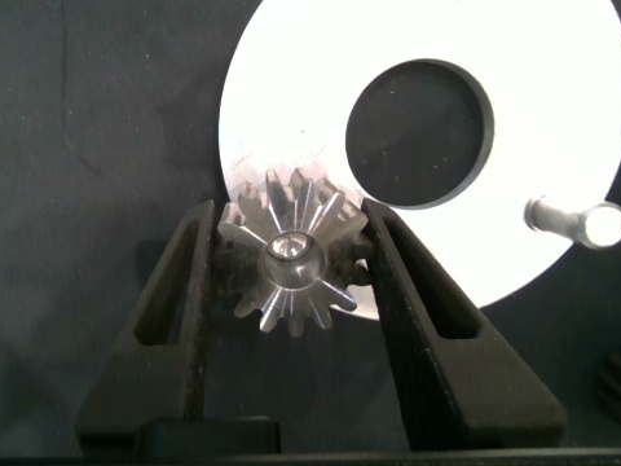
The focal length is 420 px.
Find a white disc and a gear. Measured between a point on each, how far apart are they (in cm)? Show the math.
White disc: pixel (540, 51), depth ~ 13.5 cm
Gear: pixel (293, 224), depth ~ 10.6 cm
Gap in the image plane ~ 10.0 cm
Depth gap = 13.5 - 10.6 = 2.9 cm
Distance = sqrt(gap in the image plane**2 + depth gap**2) = sqrt(10.0**2 + 2.9**2) = 10.4 cm
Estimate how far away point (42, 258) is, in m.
0.170
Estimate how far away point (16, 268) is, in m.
0.172
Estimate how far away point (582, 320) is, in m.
0.164
